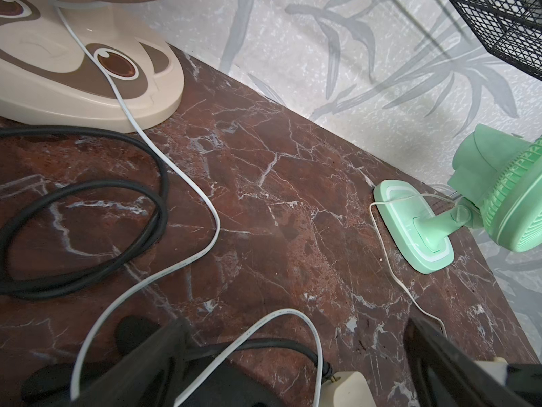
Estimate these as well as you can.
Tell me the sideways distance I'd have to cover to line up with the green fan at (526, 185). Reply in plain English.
About 278 millimetres to the right, I think.
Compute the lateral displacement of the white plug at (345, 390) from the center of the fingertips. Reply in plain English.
Maybe 45 millimetres to the right.
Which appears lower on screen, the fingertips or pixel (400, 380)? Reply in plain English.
Pixel (400, 380) is lower in the 2D image.
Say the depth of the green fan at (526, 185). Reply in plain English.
275 millimetres or so.
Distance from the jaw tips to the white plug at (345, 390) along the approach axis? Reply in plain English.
Roughly 48 millimetres.
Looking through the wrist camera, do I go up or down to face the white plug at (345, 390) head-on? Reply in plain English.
I'd say down.
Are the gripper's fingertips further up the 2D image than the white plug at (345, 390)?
Yes.
